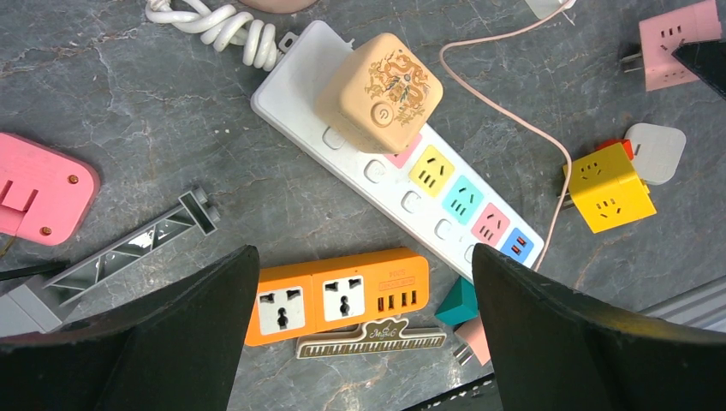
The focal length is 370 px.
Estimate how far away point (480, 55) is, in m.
0.346
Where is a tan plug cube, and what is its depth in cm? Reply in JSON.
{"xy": [379, 98], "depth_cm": 22.0}
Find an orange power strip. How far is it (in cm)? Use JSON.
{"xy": [329, 294], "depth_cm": 29.0}
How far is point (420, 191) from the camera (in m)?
0.309
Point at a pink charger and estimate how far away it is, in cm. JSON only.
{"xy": [49, 183], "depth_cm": 22.3}
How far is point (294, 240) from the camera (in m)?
0.304
